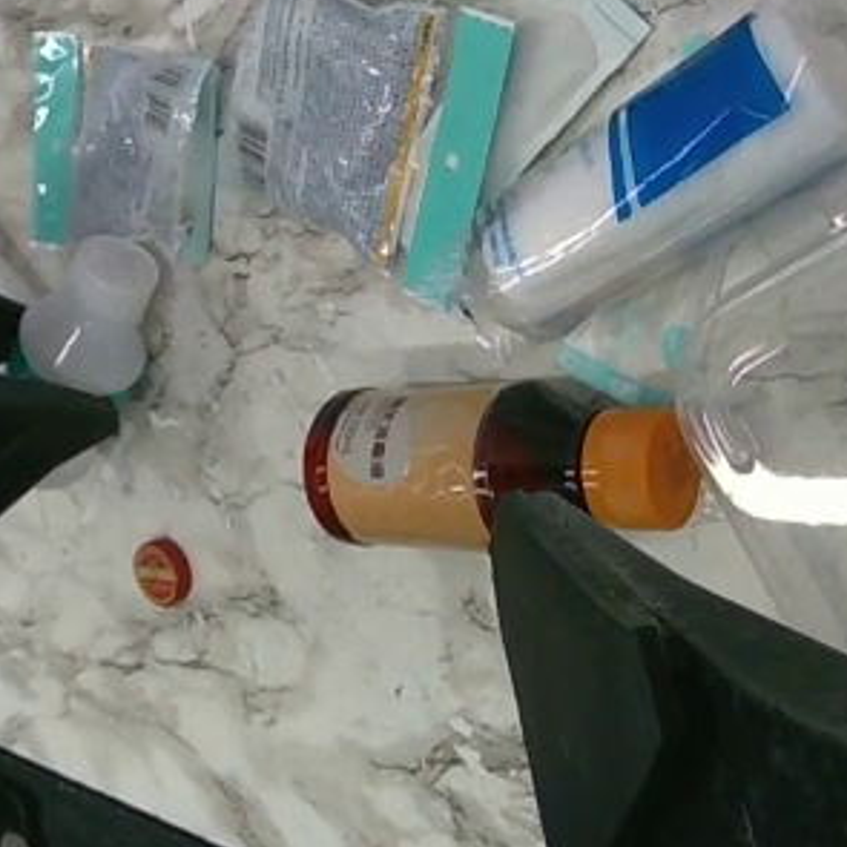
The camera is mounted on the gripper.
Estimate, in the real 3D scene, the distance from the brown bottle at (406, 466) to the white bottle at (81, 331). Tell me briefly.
Roughly 5.7 in.
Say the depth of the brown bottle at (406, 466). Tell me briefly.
The brown bottle at (406, 466) sits about 11.3 in away.
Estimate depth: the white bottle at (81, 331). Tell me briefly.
That's 15.2 in.
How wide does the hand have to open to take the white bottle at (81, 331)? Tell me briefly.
Approximately 1.5 in.
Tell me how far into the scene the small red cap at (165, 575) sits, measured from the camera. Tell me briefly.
Depth: 16.9 in.
